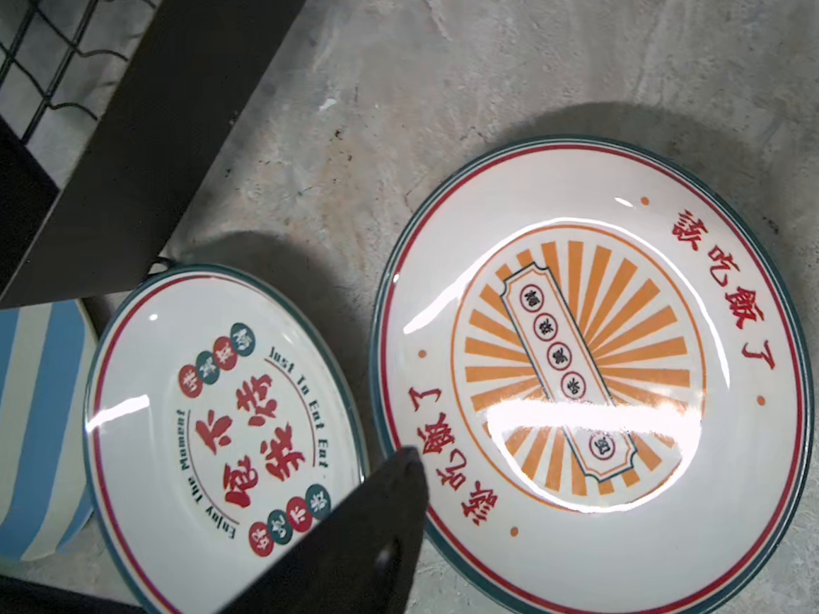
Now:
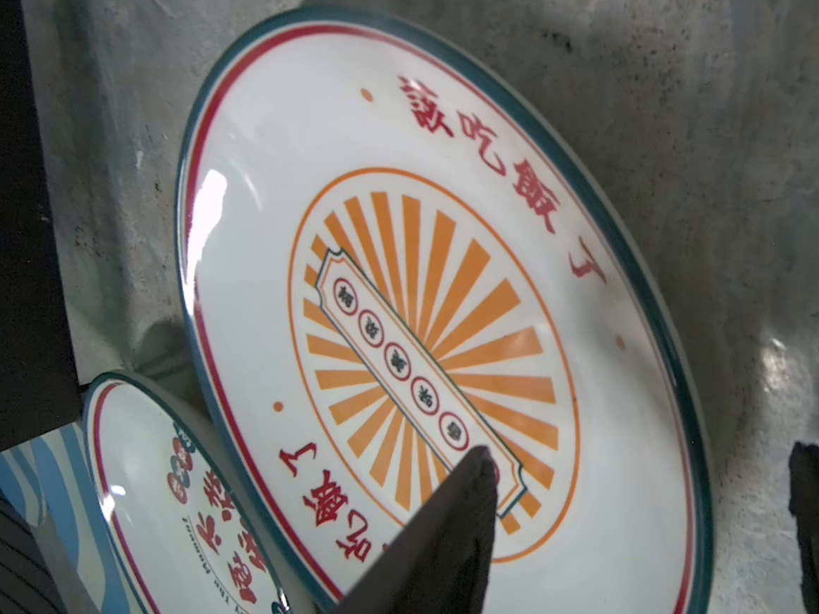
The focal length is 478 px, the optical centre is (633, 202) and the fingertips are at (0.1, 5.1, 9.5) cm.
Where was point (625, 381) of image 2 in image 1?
[752, 426]
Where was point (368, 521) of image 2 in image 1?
[467, 461]
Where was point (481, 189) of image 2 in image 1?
[694, 283]
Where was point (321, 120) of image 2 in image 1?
[592, 195]
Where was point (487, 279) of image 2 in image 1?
[667, 331]
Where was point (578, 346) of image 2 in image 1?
[720, 392]
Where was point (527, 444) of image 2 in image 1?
[649, 439]
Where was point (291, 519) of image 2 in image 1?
[402, 441]
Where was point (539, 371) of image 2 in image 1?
[680, 397]
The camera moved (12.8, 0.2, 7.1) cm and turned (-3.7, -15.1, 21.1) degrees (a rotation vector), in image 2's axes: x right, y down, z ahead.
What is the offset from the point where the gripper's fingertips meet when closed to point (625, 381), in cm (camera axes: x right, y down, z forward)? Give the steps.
Match in image 1: (752, 426)
Lens distortion: small
Corrected for the turn = (752, 426) rotated by (3.7, 15.1, -21.1) degrees = (970, 329)
Parallax in x = 970 - 625 = 345 px
Pixels from centre = 970 - 633 = 337 px
Depth = (focal length · move right - pixels from centre · move ahead) / parallax = (478 · 12.8 - 337 · 7.1) / 345 = (6118.4 - 2392.7) / 345 = 3725.7 / 345 = 10.8 cm
Right of the camera ≈ -0.2 cm
Down from the camera ≈ 3.8 cm
Offset = (right, down, depth) - fingertips = (-0.2, 3.8, 10.8) - (0.1, 5.1, 9.5) = (-0.3, -1.3, 1.3) cm
Between the fingers? no
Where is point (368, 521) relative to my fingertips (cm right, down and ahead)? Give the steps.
Match in image 1: (467, 461)
Lens distortion: small
Corrected for the turn = (467, 461) rotated by (3.7, 15.1, -21.1) degrees = (690, 433)
Parallax in x = 690 - 368 = 322 px
Pixels from centre = 690 - 633 = 57 px
Depth = (focal length · move right - pixels from centre · move ahead) / parallax = (478 · 12.8 - 57 · 7.1) / 322 = (6118.4 - 404.7) / 322 = 5713.7 / 322 = 17.7 cm
Right of the camera ≈ -9.9 cm
Down from the camera ≈ 11.0 cm
Offset = (right, down, depth) - fingertips = (-9.9, 11.0, 17.7) - (0.1, 5.1, 9.5) = (-10.0, 5.9, 8.2) cm
Between the fingers? no
